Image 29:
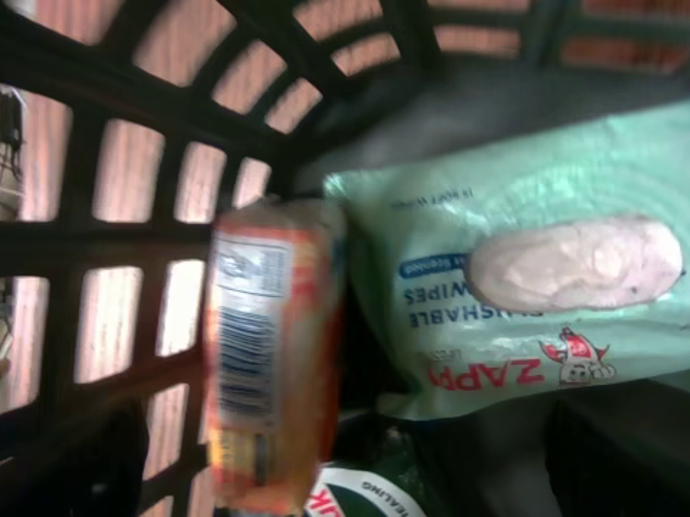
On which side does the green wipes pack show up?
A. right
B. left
A
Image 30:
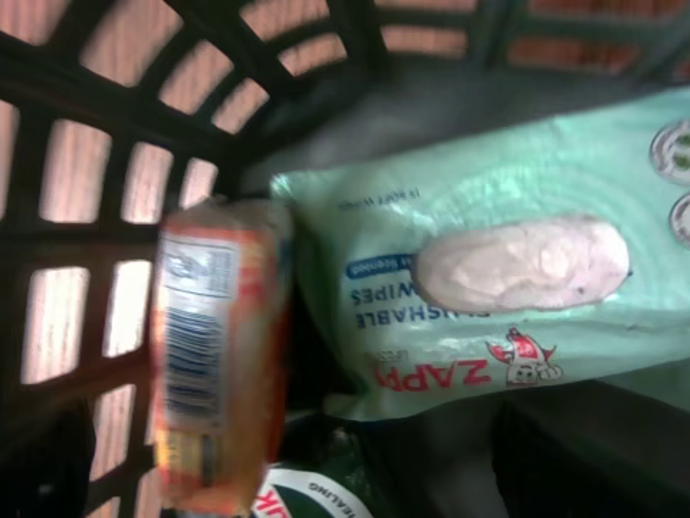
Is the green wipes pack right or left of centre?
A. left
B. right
B
